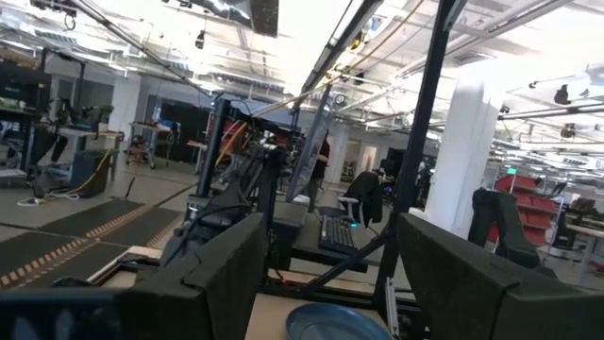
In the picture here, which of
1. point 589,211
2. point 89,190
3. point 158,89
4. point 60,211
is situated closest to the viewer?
point 60,211

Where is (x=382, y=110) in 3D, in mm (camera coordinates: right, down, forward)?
(1377, -1098, 5396)

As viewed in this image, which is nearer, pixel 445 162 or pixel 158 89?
pixel 445 162

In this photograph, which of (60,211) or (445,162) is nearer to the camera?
(60,211)

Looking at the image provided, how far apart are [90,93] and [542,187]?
779.7 cm

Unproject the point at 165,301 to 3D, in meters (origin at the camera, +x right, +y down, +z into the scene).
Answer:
(-0.021, 0.019, 0.046)

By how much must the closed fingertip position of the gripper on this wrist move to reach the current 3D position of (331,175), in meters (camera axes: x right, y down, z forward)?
(0.466, 0.016, 5.296)

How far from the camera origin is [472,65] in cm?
392.0

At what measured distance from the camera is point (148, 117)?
18.324 feet

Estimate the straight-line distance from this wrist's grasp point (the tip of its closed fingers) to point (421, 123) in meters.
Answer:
0.815

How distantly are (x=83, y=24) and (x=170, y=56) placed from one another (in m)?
1.338

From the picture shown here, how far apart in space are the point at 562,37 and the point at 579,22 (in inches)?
11.22

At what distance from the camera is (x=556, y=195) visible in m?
4.857

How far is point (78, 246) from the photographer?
8.498 feet

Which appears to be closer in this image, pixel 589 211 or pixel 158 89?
pixel 589 211

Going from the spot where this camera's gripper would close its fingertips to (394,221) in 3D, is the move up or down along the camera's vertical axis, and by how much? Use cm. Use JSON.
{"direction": "down", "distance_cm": 11.9}

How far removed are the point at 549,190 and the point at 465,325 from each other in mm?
6253

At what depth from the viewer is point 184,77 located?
5559mm

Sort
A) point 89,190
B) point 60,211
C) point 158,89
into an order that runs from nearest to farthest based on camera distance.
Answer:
point 60,211
point 89,190
point 158,89

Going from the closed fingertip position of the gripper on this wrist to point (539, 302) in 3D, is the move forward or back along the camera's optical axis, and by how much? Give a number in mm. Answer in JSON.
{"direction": "back", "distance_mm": 60}

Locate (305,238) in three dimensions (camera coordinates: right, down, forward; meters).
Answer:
(0.002, 0.262, 1.231)

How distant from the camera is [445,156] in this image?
411.2 cm

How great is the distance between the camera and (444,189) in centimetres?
406.4

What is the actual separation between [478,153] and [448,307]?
441.8cm

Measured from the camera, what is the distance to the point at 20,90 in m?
3.583

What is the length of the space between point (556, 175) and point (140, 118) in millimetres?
7196

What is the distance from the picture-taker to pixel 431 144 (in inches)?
196.51
